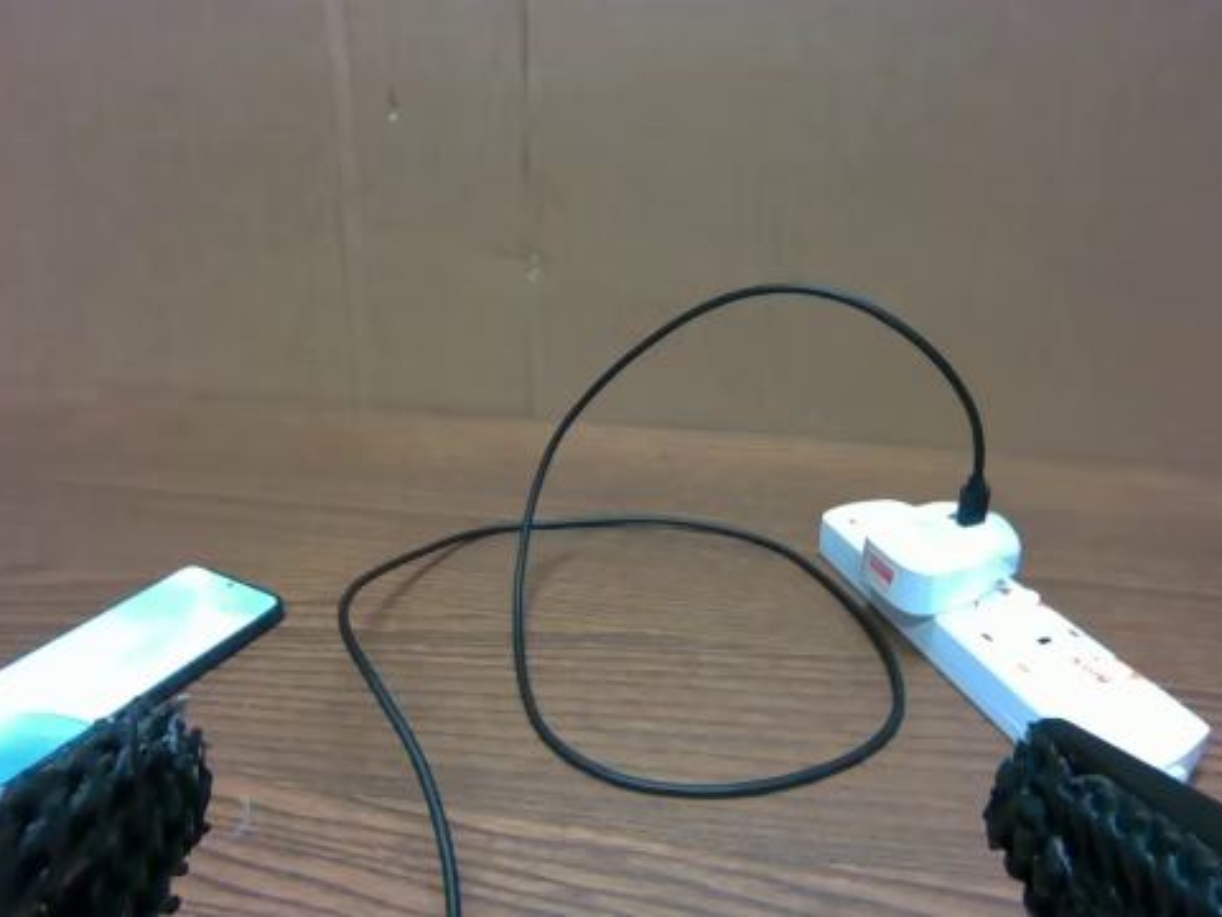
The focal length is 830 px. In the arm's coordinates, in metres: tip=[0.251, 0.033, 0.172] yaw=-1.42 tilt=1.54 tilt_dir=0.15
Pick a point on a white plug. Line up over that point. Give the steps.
White plug: pixel (927, 569)
Where the gripper would land: below the image
Gap right in the image ~ 0.139 m
Gap up in the image ~ 0.241 m
Image right, in the arm's axes = (cos(yaw), sin(yaw)) = (cos(-1.42), sin(-1.42)) = (0.150, -0.989)
Image up, in the arm's axes = (-sin(yaw), cos(yaw)) = (0.989, 0.150)
Move = gap right * image right + gap up * image up = 0.139 * (0.150, -0.989) + 0.241 * (0.989, 0.150) = (0.259, -0.101) m
Goal = tip + move = (0.251, 0.033) + (0.259, -0.101) = (0.510, -0.068) m
Distance to move = sqrt(0.259**2 + (-0.101)**2) = 0.278 m
Already lined up (within 0.02 m)? 0.278 >= 0.02, so no
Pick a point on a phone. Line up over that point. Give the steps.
Phone: pixel (154, 640)
Where the gripper would land: below the image
Gap right in the image ~ -0.219 m
Gap up in the image ~ 0.238 m
Image right, in the arm's axes = (cos(yaw), sin(yaw)) = (cos(-1.42), sin(-1.42)) = (0.150, -0.989)
Image up, in the arm's axes = (-sin(yaw), cos(yaw)) = (0.989, 0.150)
Move = gap right * image right + gap up * image up = -0.219 * (0.150, -0.989) + 0.238 * (0.989, 0.150) = (0.203, 0.252) m
Goal = tip + move = (0.251, 0.033) + (0.203, 0.252) = (0.454, 0.285) m
Distance to move = sqrt(0.203**2 + 0.252**2) = 0.324 m
Already lined up (within 0.02 m)? 0.324 >= 0.02, so no
